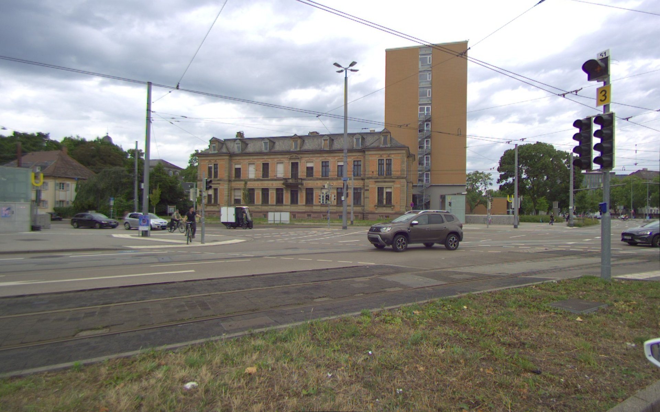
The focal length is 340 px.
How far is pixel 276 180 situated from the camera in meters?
56.2

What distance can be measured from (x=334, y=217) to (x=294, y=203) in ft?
29.8

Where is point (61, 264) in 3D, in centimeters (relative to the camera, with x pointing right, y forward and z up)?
(-733, 916, -145)

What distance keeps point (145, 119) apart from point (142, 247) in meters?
9.88

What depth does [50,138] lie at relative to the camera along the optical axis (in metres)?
78.7

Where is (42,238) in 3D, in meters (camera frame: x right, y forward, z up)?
(-13.23, 15.43, -1.29)

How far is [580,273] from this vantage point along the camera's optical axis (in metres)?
7.76

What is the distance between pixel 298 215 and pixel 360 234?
32.7 metres

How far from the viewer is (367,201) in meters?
51.6

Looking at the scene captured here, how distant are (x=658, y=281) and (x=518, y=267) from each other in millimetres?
2810

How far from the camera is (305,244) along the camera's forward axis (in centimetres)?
1508

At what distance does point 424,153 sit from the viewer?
251ft

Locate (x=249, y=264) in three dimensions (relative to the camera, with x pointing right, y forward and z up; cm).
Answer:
(-227, 926, -147)

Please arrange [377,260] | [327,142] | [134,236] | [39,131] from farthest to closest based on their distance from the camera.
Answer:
[39,131]
[327,142]
[134,236]
[377,260]

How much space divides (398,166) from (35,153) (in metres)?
69.9

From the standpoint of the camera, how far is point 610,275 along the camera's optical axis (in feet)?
24.7

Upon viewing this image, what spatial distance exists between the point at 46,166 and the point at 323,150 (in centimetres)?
5188

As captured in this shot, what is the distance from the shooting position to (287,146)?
55830 millimetres

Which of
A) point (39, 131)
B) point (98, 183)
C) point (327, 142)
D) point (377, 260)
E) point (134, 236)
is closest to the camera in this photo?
point (377, 260)

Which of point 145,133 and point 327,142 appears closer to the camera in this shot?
point 145,133

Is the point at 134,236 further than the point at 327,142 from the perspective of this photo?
No

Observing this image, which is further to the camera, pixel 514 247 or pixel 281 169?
pixel 281 169

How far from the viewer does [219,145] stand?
59259mm
